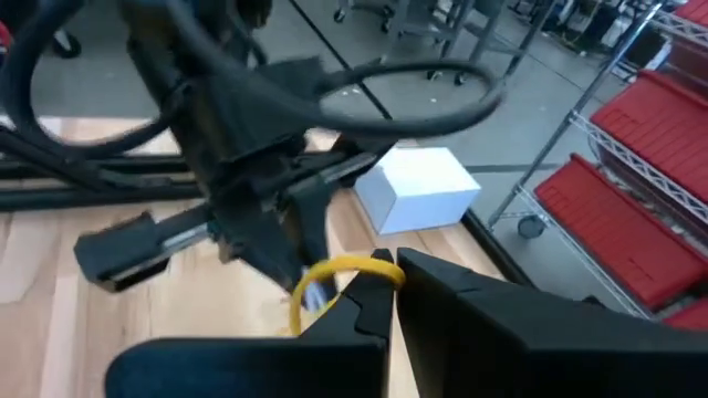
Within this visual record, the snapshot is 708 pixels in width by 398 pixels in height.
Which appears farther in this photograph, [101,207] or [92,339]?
[101,207]

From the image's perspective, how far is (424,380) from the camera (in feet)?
0.250

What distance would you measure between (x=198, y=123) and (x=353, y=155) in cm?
9.4

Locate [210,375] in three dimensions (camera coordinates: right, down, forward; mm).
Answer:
(-14, 17, 35)

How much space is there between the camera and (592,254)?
4.000ft

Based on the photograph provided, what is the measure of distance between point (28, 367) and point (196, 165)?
264 mm

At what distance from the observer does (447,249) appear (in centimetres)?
54.3

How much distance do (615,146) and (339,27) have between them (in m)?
3.029

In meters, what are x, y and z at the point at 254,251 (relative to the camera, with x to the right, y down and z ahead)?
(-0.053, 0.026, 0.188)

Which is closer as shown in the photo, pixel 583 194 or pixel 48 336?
pixel 48 336

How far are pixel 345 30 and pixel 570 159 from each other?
2815mm

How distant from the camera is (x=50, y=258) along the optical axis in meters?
0.362

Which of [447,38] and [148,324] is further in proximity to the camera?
[447,38]

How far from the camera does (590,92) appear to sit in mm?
1237

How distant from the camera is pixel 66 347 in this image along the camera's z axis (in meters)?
0.309

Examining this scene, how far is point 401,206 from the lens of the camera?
1.615 feet

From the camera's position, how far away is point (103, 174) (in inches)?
16.42
